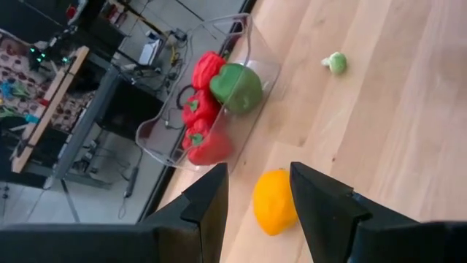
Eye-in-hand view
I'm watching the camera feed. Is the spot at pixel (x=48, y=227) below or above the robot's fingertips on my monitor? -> Below
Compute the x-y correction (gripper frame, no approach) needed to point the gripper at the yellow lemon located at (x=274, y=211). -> Right: 3.3 cm / down: 11.6 cm
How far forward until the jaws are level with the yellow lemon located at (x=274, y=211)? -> 12.1 cm
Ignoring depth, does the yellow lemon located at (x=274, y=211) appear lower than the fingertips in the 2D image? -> Yes
